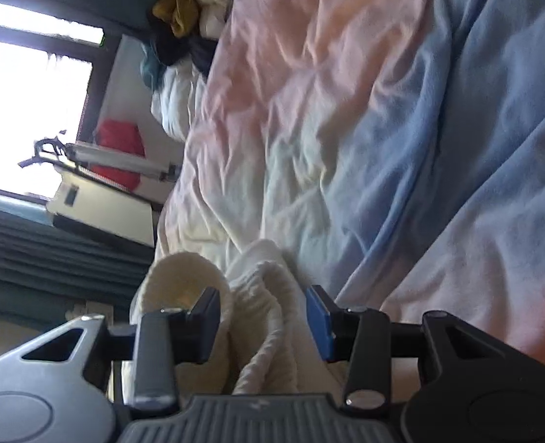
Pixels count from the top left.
Operator: Let me know the depth of pixel (277, 222). Use a full sentence.
Robot: The distance between the lens and pixel (277, 222) is 12.2 inches.
Operator: So how far is pixel (171, 220) from pixel (277, 222)? Use a full sentence.
Robot: The estimated distance from pixel (277, 222) to pixel (171, 220) is 12.7 inches.
Operator: which of pixel (114, 14) and pixel (203, 187) does the camera see from farther away
Use a full sentence.
Robot: Between pixel (114, 14) and pixel (203, 187), the one lying at greater depth is pixel (114, 14).
Operator: camera to pixel (495, 364) distance pls
Use a full sentence.
Robot: The z-distance from the camera to pixel (495, 364) is 2.5 inches.
Operator: What is the direct line distance between pixel (203, 187) and pixel (117, 308)? Use a full sentence.
Robot: As the crow flies, pixel (203, 187) to pixel (117, 308) is 75.2 inches.
Operator: How far back from the lens is pixel (464, 92)? Use a full sentence.
Robot: Relative to the camera, pixel (464, 92) sits at a depth of 6.6 inches.
